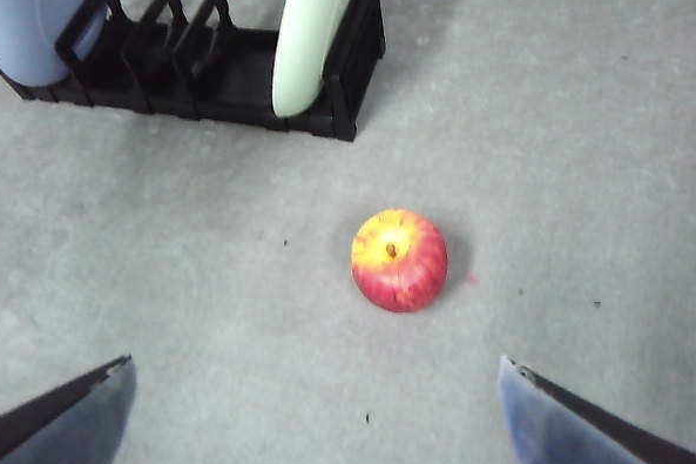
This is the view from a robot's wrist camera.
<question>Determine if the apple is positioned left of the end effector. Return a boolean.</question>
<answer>False</answer>
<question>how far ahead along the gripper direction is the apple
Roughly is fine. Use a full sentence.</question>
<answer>Ignoring sideways offset, the apple is ahead of the fingertips along the tool axis by 23 centimetres.</answer>
